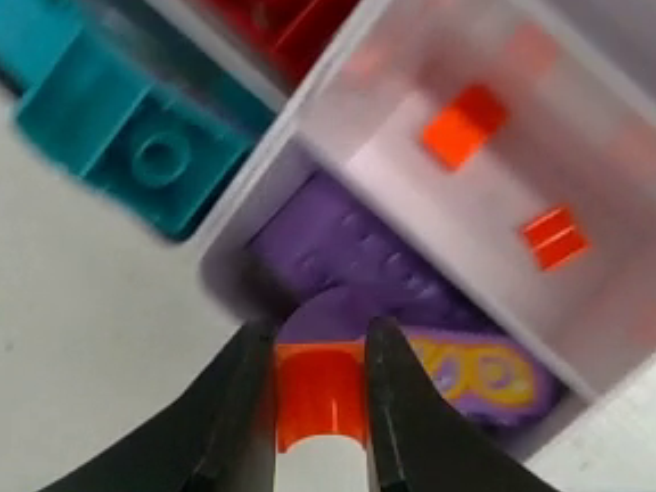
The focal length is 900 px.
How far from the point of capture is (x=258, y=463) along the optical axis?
0.107 m

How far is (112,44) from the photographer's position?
214 mm

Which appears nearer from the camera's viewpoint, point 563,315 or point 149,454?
point 149,454

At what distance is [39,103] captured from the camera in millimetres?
224

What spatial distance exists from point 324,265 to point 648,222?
97 millimetres

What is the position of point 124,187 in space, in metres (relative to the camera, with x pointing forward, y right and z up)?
(0.228, -0.051, 0.015)

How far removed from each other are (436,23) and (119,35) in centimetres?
8.1

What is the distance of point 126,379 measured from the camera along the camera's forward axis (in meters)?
0.304

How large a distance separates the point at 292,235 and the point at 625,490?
0.449ft

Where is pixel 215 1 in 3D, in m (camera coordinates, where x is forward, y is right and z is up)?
(0.230, -0.029, 0.063)

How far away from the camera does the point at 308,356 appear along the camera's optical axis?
0.146 meters

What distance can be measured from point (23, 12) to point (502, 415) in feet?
0.525

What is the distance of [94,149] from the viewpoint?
0.217 m

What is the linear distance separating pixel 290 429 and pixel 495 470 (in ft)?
0.208

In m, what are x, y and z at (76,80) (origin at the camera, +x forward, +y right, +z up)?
(0.222, -0.062, 0.041)

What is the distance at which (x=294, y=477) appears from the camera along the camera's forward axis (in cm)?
29.7

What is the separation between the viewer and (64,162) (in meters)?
0.219

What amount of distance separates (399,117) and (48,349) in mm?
141

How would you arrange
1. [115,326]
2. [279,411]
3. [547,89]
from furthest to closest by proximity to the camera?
[115,326], [547,89], [279,411]

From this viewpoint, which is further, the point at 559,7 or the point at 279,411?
the point at 559,7

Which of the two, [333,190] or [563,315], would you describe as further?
[563,315]

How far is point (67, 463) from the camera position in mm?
307

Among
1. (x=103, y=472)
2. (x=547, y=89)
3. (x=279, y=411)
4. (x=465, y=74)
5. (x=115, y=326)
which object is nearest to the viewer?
(x=103, y=472)
